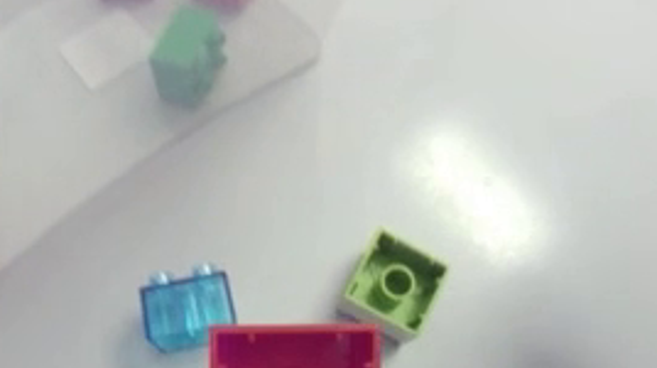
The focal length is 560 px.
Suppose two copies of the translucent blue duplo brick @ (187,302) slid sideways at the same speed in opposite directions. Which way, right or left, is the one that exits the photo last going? right
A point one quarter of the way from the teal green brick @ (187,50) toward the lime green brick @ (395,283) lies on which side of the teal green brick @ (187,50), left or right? right
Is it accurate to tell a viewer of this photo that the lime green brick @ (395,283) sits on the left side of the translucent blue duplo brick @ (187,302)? no
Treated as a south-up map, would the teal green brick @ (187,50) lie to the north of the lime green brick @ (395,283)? no
